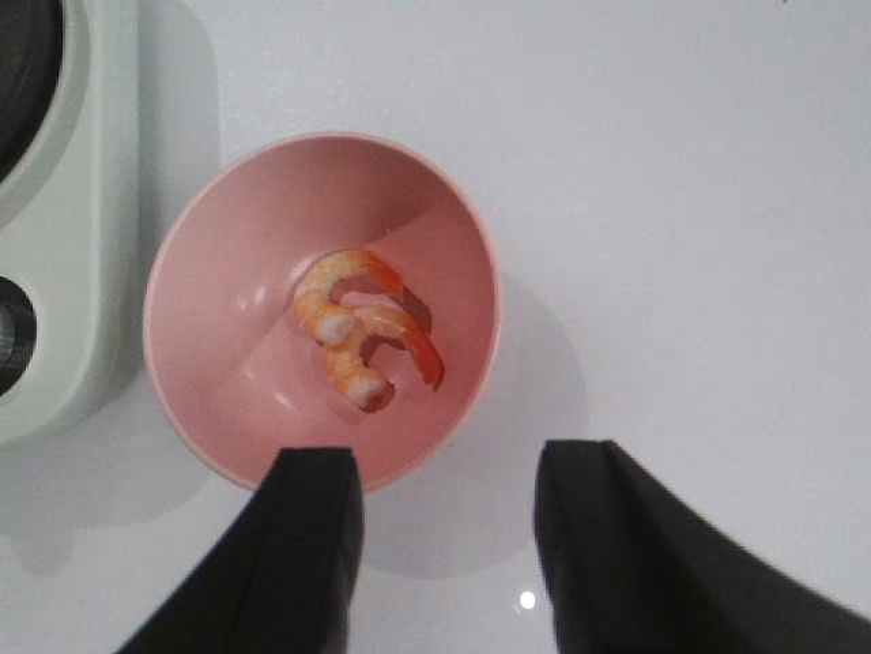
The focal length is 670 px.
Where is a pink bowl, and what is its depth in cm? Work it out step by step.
Pixel: (240, 382)
Opposite edges: (144, 308), (498, 313)
Size in the image = sqrt((498 - 144)**2 + (313 - 308)**2) = 354 px
Actual size ~ 13.1 cm
Depth = focal length * actual size / size in the image = 670 * 13.1 / 354 = 24.8 cm
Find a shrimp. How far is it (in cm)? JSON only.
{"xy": [324, 319], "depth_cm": 27.5}
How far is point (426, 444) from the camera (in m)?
0.231
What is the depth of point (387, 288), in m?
0.278
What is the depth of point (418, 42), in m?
0.319
